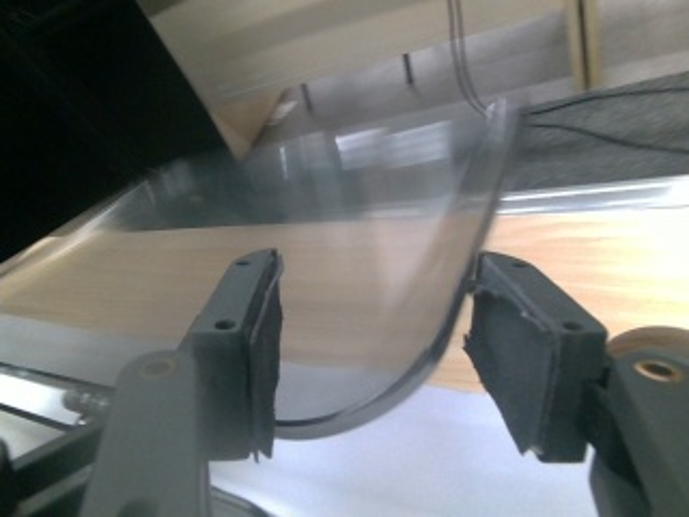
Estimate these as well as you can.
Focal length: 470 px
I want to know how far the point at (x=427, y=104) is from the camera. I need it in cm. 150 centimeters
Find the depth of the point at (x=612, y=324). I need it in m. 0.19 meters
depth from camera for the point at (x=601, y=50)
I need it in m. 1.20 meters
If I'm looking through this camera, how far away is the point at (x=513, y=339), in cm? 8 centimeters
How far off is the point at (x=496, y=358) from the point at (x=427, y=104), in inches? 60 inches
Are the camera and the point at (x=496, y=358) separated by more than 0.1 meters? no
